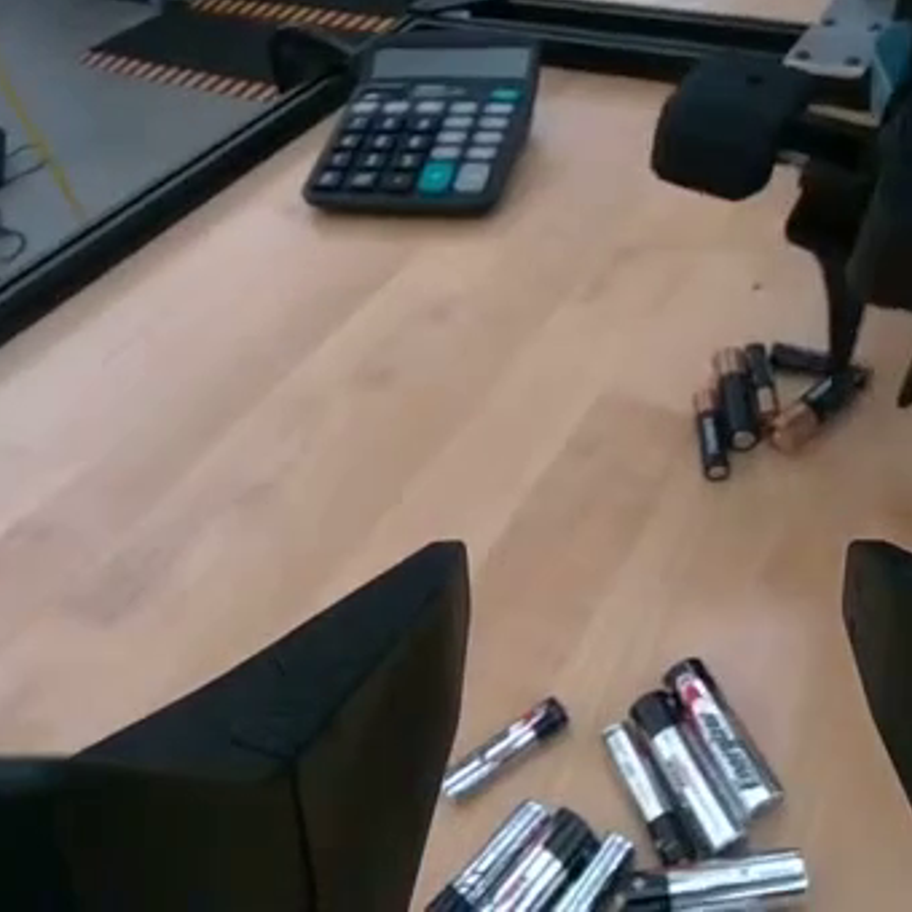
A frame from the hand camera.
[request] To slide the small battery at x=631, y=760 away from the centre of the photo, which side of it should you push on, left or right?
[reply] left
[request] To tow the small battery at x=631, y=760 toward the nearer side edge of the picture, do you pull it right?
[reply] yes
